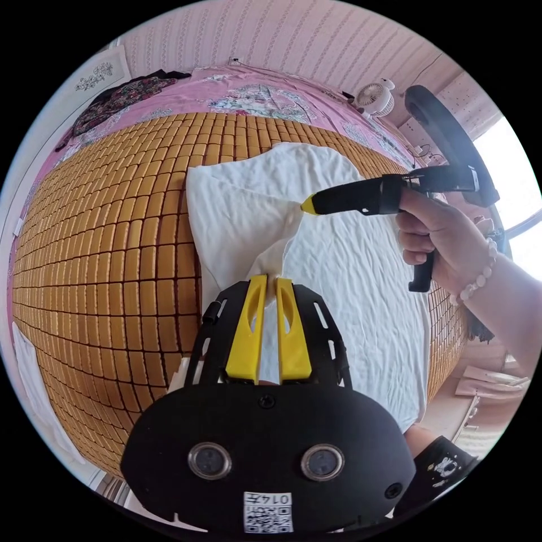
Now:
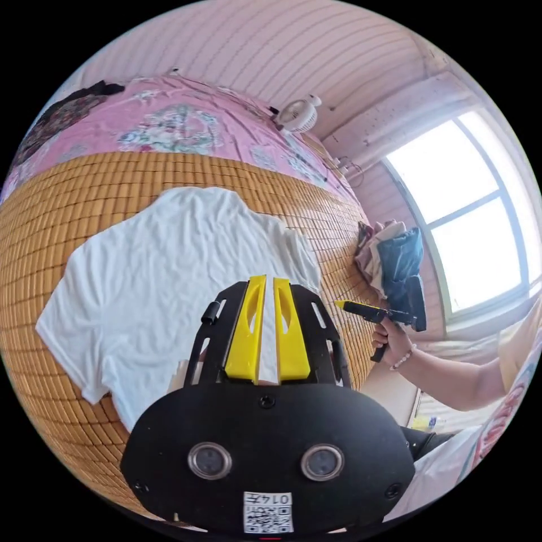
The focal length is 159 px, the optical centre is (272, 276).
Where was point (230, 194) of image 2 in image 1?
[342, 158]
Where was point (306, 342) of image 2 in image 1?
on the gripper
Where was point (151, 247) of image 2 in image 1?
[271, 188]
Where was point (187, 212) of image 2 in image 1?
[305, 164]
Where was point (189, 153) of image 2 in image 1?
[288, 120]
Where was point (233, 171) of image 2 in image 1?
[335, 141]
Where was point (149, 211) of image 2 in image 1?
[265, 157]
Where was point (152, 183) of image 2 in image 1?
[258, 138]
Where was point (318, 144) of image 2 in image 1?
[396, 130]
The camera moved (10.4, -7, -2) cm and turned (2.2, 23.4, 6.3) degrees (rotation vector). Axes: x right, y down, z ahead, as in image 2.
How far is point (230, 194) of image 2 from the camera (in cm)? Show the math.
In image 1: (342, 158)
Lens distortion: too large to triangulate
Estimated depth ≈ 34.6 cm
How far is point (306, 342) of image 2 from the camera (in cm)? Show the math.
In image 1: it moves with the camera, so can't triangulate
Estimated depth ≈ 7.3 cm
